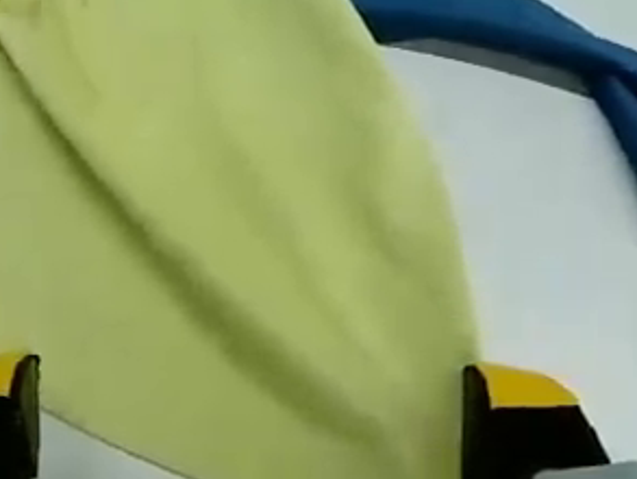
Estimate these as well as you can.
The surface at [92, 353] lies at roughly 13.1 centimetres from the camera.
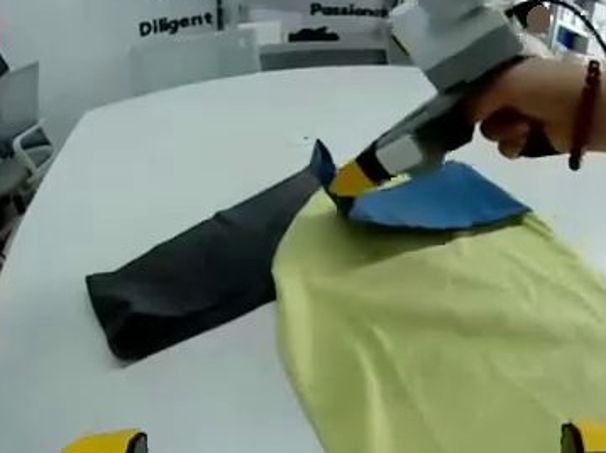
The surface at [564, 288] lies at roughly 28.8 centimetres from the camera.
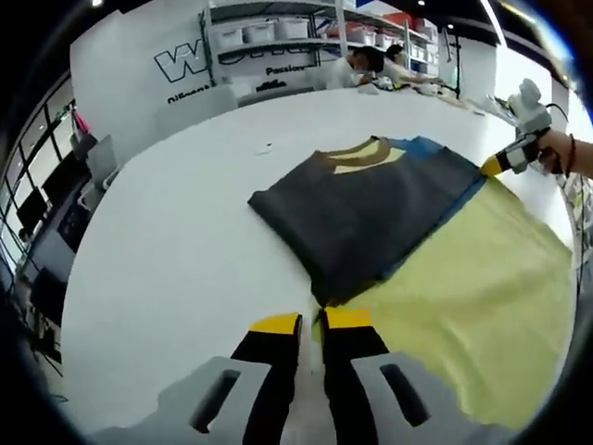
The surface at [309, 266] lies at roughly 14.0 centimetres from the camera.
